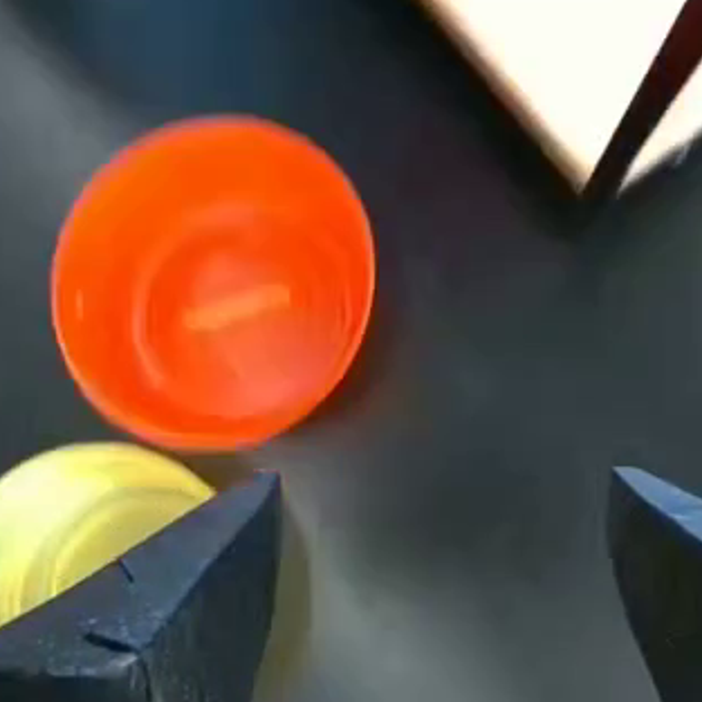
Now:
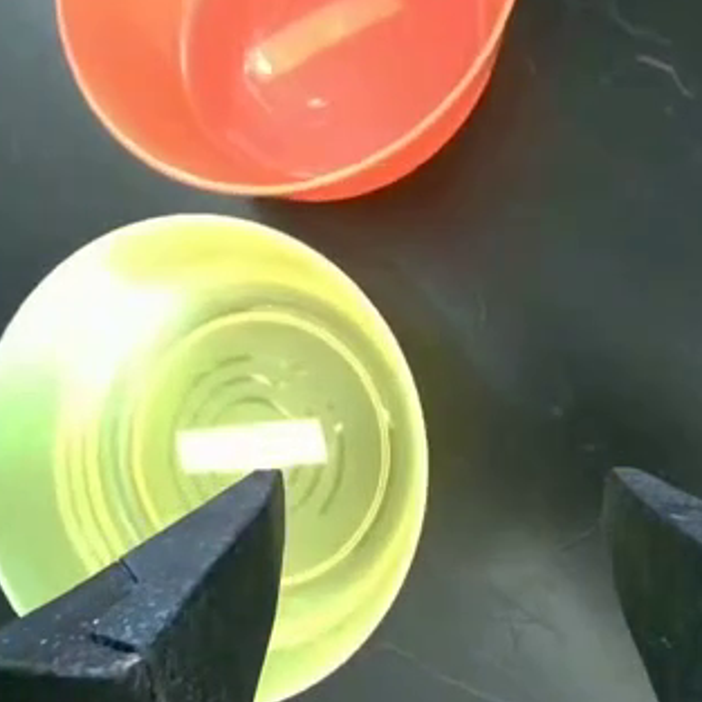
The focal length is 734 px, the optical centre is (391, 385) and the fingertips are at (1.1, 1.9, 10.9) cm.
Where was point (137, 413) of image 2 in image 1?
[58, 557]
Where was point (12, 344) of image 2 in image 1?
out of view
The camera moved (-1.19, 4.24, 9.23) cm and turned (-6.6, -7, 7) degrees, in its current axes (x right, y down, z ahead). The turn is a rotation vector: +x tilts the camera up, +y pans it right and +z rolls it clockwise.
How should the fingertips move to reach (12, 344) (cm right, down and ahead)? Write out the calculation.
Same point in image 1: out of view, so can't triangulate
Depth by eye ~ 18.3 cm
Right of the camera = (x - centre x) * depth / focal length = (12 - 391) * 18.3 / 734 = -9.4 cm
Down from the camera = (y - centre y) * depth / focal length = (344 - 385) * 18.3 / 734 = -1.0 cm
Offset = (right, down, depth) - fingertips = (-9.4, -1.0, 18.3) - (1.1, 1.9, 10.9) = (-10.5, -2.9, 7.4) cm
If I closed now, would that point be between the fingertips? no
